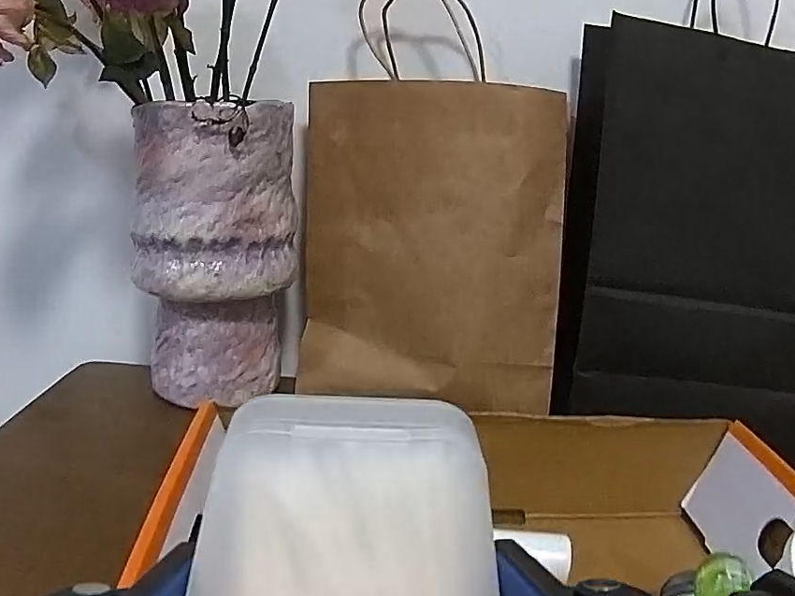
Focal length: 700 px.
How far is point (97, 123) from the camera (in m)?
0.596
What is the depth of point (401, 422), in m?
0.162
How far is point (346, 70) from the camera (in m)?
0.554
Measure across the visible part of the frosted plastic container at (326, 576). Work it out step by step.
Actual size ≈ 5.7 cm
Edge pixels: (191, 577), (496, 575)
Apparent size = √((496 - 191)² + (577 - 575)²) = 305 px
